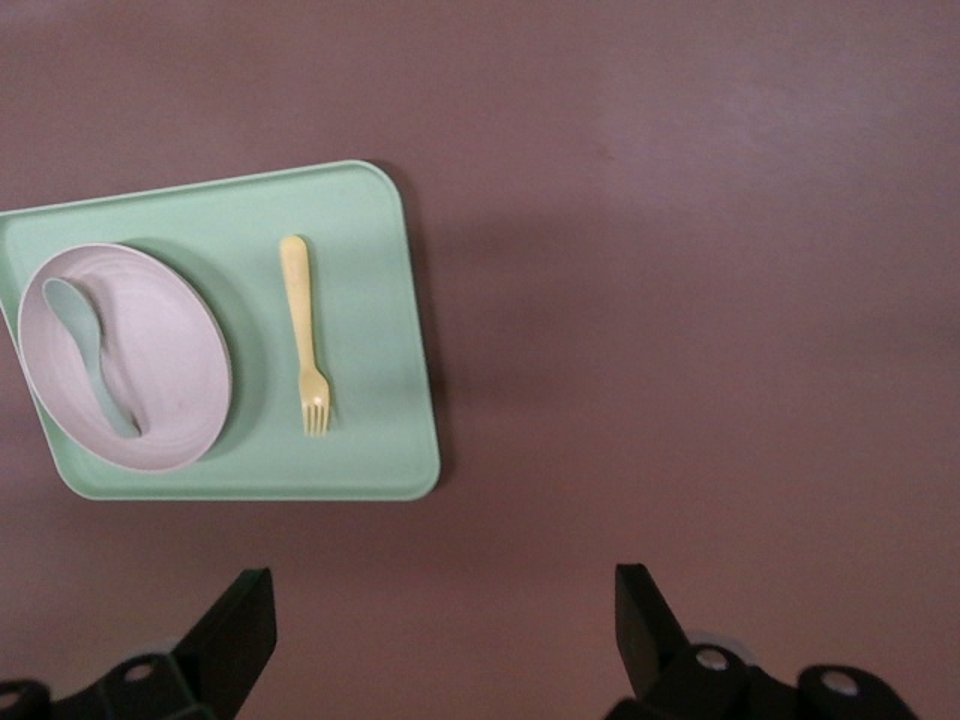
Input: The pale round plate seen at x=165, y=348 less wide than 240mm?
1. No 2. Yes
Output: 2
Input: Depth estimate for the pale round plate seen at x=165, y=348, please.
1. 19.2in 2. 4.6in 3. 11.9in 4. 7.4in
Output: 1
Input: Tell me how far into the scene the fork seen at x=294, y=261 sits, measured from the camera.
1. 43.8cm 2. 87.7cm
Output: 1
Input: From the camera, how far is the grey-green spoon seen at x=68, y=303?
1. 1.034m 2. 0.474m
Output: 2
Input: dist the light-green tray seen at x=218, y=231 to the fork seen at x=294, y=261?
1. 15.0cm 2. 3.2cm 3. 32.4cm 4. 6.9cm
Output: 4
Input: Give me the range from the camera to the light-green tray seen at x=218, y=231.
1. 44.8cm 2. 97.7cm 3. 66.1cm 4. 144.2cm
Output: 1
